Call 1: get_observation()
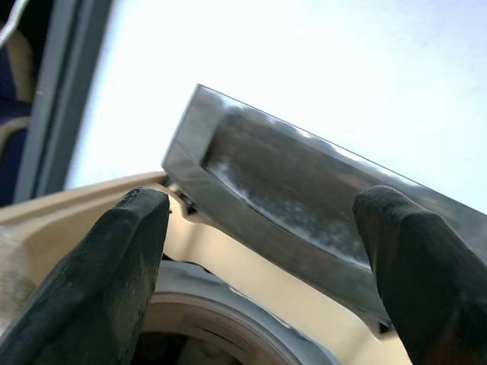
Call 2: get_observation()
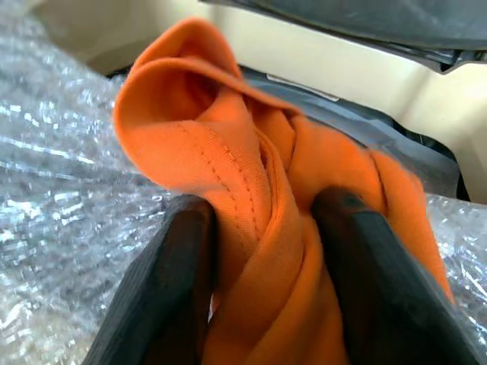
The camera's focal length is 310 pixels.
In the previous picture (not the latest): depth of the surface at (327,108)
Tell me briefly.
47.3 centimetres, roughly.
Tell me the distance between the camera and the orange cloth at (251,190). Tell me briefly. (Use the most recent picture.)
7.2 centimetres or so.
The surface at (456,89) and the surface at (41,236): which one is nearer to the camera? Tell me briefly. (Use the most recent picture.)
The surface at (41,236).
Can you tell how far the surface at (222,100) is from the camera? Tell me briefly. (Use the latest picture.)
9.2 centimetres from the camera.
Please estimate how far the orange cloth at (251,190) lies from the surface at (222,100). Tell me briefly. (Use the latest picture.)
Straight line: 3.4 centimetres.
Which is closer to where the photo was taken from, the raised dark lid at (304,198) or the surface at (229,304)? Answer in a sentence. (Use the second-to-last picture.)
It's the raised dark lid at (304,198).
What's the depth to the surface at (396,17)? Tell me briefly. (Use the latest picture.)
Approximately 30.0 centimetres.
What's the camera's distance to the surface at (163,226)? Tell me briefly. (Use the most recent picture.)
7.3 centimetres, roughly.
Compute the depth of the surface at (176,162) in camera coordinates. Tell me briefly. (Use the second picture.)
Roughly 8.1 centimetres.
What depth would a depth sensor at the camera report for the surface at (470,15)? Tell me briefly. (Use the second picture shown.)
Somewhere near 28.3 centimetres.
